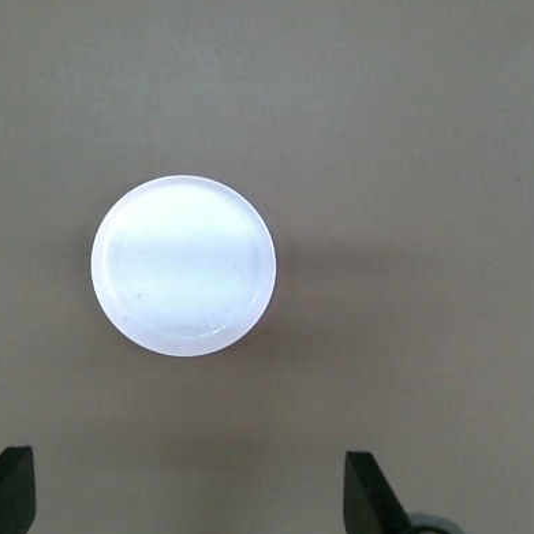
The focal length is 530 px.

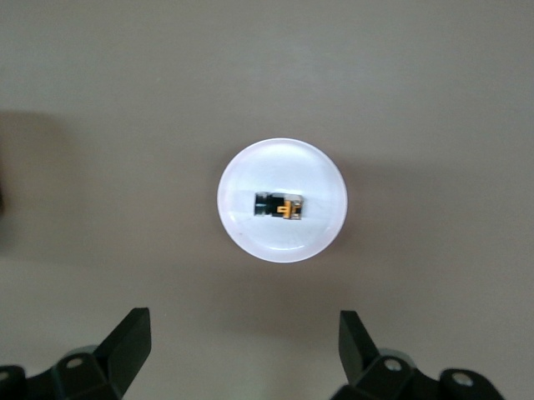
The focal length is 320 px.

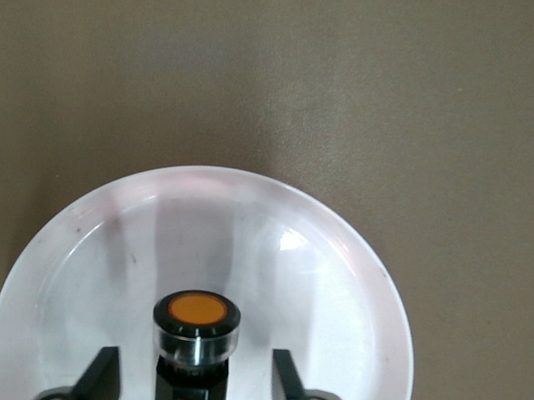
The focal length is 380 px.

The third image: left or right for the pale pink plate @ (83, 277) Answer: left
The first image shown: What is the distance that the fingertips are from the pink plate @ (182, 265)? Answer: 38.5 cm
